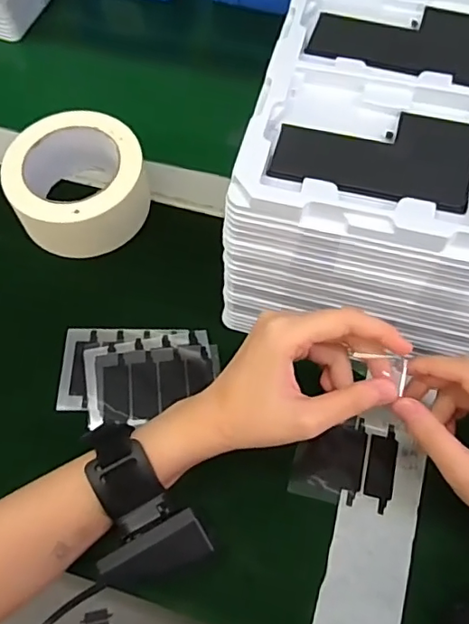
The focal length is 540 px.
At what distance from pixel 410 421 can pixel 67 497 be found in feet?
0.663

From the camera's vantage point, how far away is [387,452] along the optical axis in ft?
1.232

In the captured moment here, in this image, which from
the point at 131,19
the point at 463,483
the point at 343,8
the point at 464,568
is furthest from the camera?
the point at 131,19

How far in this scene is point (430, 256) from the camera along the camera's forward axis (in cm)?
29.0

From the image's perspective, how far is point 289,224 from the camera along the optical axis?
294mm

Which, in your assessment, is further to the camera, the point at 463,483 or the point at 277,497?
the point at 277,497

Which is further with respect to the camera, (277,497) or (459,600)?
(277,497)

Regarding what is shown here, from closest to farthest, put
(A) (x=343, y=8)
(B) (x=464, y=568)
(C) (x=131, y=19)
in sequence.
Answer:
(B) (x=464, y=568) < (A) (x=343, y=8) < (C) (x=131, y=19)

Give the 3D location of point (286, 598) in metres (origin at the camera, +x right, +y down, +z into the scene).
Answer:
(0.033, 0.179, 0.334)

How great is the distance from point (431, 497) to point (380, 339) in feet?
0.446

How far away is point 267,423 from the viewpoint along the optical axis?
0.293m

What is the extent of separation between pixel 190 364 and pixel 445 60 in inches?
10.20

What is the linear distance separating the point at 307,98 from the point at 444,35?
10.8 centimetres

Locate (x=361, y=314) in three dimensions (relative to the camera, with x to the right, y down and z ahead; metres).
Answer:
(0.067, 0.002, 0.292)

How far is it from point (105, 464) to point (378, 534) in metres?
0.183

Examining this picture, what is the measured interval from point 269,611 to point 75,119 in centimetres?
38.9

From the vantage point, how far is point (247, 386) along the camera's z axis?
298 millimetres

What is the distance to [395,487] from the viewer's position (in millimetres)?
365

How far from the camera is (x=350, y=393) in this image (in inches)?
11.69

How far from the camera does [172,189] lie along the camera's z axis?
48.0 centimetres

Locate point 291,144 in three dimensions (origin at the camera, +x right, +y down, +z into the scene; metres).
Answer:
(0.032, -0.095, 0.314)

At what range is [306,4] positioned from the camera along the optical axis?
0.365 meters

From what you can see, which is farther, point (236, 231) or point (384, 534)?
point (384, 534)
